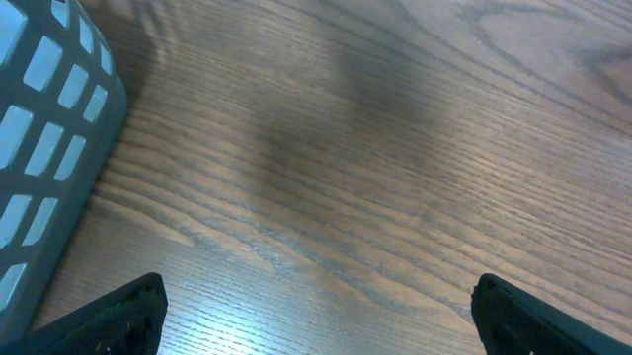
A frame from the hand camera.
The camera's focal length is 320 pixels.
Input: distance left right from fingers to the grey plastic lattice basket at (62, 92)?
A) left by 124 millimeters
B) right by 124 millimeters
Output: A
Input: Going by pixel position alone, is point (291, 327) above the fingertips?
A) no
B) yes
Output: A
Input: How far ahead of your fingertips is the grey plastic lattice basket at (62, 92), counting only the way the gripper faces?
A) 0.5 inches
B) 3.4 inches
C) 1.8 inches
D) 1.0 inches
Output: B
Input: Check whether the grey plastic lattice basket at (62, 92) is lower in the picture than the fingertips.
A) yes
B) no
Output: B
